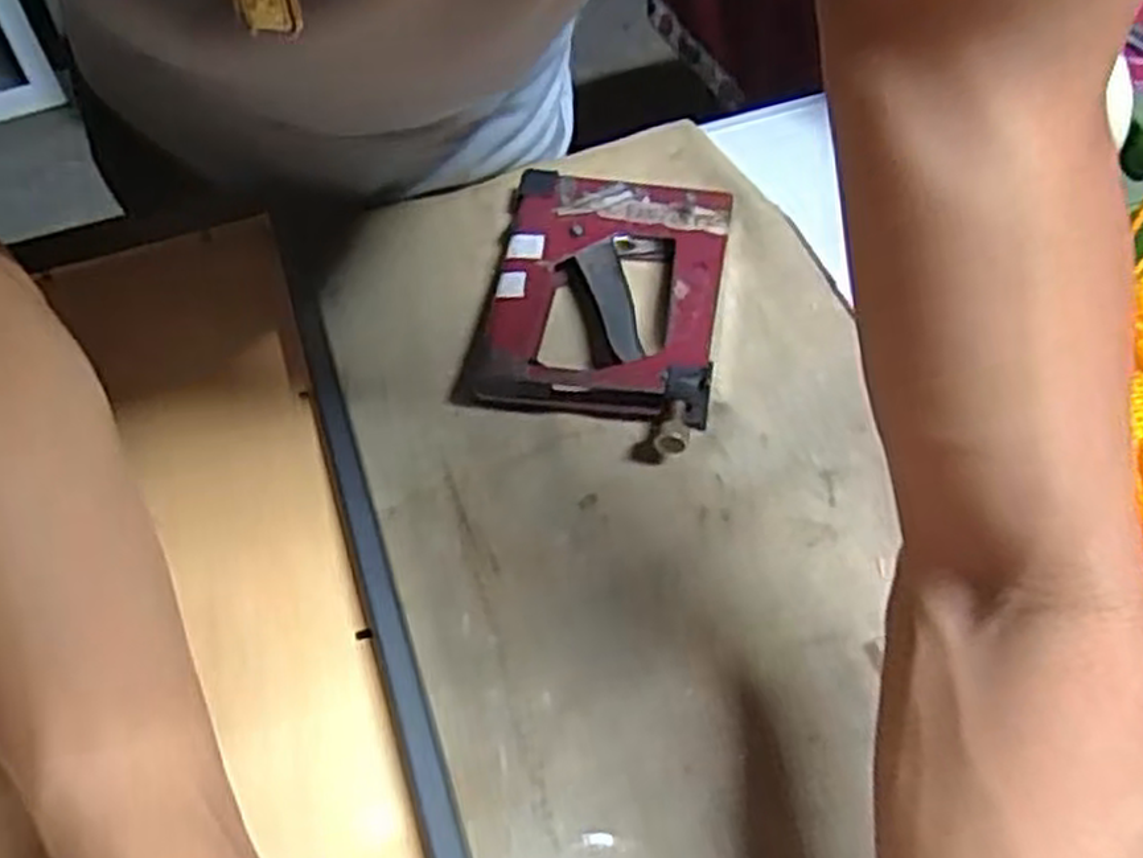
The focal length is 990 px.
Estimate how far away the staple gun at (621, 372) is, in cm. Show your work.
Edge pixels: (724, 192), (642, 462)
Actual size: about 15.5 cm
Apparent size = sqrt((724 - 642)^2 + (462 - 192)^2) = 282 px
Distance = focal length * actual size / apparent size = 990 * 15.5 / 282 = 54.4 cm
